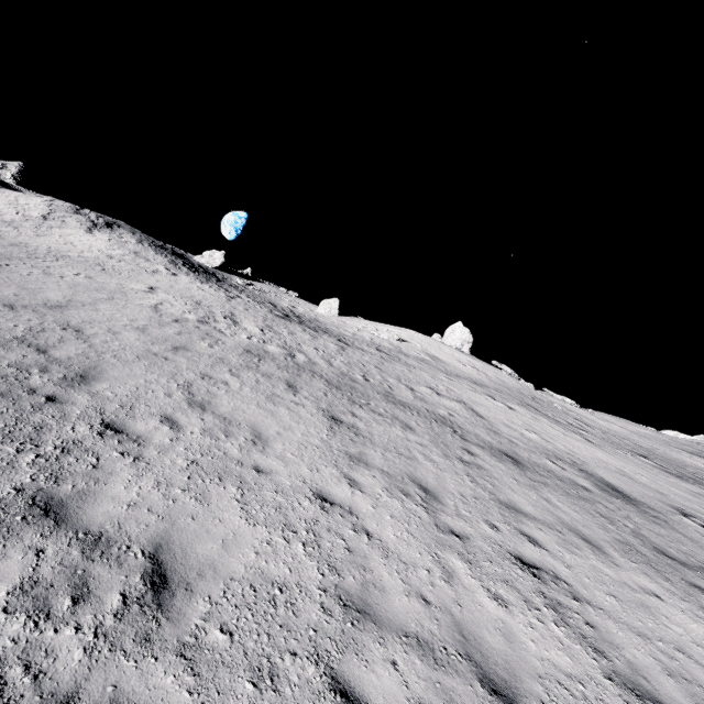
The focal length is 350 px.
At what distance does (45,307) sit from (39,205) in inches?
960

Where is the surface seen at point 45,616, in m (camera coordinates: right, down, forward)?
(-2.85, 2.46, 3.27)

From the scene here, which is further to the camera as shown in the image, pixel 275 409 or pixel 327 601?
pixel 275 409

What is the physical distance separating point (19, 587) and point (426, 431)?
1074 cm

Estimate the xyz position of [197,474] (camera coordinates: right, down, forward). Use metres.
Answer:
(-2.65, 2.10, 6.04)

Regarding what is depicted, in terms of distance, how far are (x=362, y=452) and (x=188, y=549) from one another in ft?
17.0

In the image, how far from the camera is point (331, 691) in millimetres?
3506

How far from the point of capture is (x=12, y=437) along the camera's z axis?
17.5ft

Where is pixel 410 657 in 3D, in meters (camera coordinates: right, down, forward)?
(0.70, 3.61, 4.16)

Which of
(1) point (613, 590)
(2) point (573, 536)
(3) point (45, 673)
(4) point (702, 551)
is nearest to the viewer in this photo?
(3) point (45, 673)

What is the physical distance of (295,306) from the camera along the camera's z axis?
41.9 m

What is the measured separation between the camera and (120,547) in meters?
4.24

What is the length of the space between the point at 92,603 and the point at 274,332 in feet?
56.0

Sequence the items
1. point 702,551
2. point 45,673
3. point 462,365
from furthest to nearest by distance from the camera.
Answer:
1. point 462,365
2. point 702,551
3. point 45,673

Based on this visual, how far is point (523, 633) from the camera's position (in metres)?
5.11

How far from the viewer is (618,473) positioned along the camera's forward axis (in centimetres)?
1537

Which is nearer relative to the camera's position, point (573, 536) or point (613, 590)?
point (613, 590)

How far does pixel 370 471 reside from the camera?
27.2 feet

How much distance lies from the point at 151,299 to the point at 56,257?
20.9 ft

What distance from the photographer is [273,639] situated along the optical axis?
3801mm

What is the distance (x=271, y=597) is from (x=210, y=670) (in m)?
1.03

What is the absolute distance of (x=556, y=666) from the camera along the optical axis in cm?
474
